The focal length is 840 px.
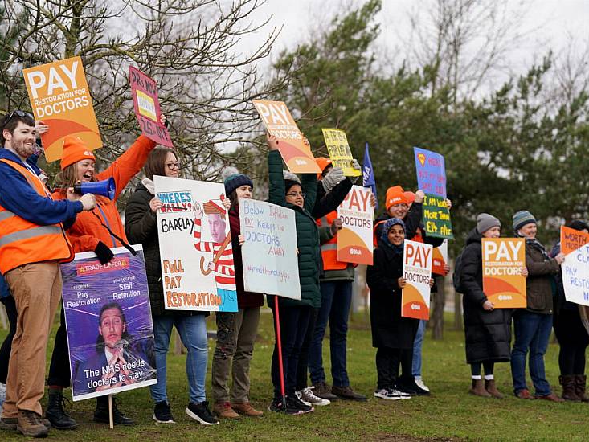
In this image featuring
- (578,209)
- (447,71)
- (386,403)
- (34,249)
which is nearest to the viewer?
(34,249)

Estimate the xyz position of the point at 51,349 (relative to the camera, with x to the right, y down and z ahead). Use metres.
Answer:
(-3.66, 1.93, 12.72)

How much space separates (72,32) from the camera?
341 inches

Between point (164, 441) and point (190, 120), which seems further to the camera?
point (190, 120)

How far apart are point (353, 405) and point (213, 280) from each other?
2314mm

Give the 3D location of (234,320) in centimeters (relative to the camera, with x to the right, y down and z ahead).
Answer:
(-51, 84, 713)

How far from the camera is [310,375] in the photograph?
28.0 ft

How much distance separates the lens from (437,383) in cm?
1081

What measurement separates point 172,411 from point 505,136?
17.1 m

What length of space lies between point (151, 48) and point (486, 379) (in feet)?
17.3

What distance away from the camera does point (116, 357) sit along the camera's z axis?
6.22 meters

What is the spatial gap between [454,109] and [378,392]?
1721 cm

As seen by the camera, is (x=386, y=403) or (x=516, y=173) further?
(x=516, y=173)

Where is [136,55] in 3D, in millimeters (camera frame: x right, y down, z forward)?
(-1622, -1692, 8663)

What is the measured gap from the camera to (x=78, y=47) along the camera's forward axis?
9.95m

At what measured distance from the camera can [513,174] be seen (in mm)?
22678

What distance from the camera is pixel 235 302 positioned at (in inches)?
272

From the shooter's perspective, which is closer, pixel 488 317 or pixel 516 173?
pixel 488 317

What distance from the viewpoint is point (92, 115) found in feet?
22.2

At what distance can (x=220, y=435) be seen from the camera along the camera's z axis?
6.30 m

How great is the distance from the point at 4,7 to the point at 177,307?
3694 millimetres

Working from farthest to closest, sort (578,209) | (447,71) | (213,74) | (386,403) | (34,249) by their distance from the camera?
(447,71) → (578,209) → (213,74) → (386,403) → (34,249)

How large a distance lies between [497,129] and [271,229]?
644 inches
